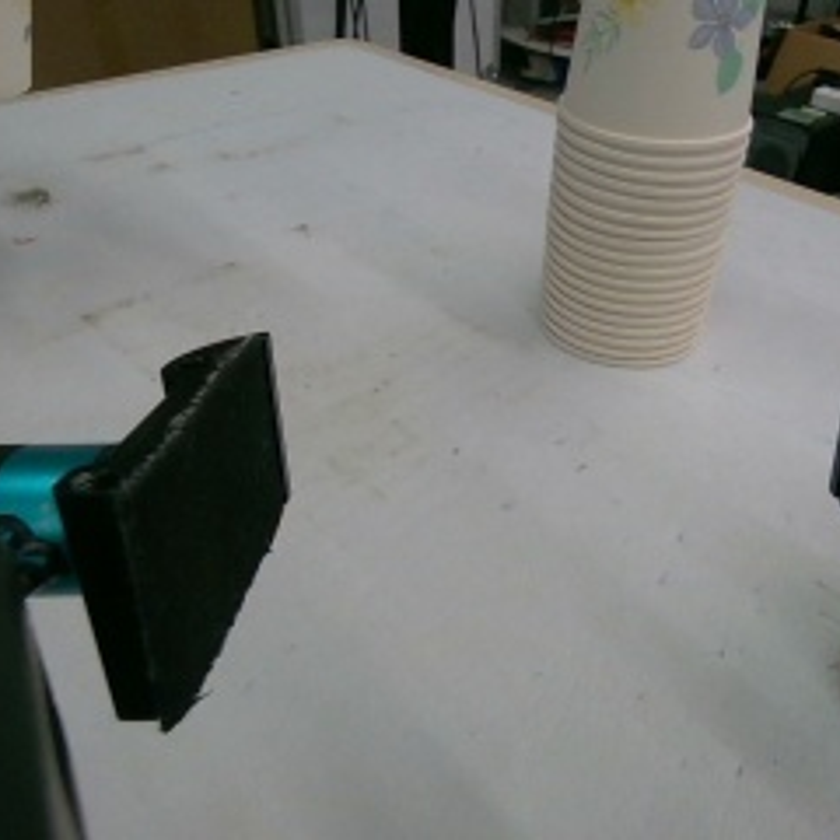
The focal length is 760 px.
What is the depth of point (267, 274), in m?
0.36
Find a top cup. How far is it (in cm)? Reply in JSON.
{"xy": [663, 68], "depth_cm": 24.4}
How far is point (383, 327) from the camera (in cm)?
32.9
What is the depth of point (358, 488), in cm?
25.2
